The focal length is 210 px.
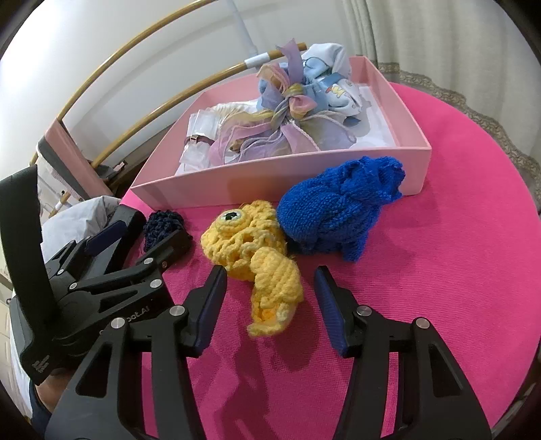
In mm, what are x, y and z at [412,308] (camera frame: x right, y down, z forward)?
(86, 54, 95)

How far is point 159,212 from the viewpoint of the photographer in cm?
19.6

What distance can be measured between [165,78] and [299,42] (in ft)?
3.010

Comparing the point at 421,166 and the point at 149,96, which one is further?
the point at 149,96

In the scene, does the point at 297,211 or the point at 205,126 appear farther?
the point at 205,126

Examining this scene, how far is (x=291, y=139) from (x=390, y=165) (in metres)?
0.083

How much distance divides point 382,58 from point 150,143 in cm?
160.8

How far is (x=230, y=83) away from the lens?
11.77 inches

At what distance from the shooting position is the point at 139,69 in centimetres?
89.8

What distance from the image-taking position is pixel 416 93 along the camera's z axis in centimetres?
20.3

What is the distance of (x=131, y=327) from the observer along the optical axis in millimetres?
65

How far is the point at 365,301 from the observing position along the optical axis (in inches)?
4.31

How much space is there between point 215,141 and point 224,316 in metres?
0.160

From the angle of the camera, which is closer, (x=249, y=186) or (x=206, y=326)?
(x=206, y=326)

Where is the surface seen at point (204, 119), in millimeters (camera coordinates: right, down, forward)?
(-81, -125, 235)

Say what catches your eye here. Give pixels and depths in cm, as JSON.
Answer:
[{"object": "eye", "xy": [230, 216], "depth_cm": 13.4}, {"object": "box wall", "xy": [270, 186], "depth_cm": 16.0}]

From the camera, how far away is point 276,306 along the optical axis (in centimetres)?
9.1

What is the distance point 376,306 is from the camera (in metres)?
0.105
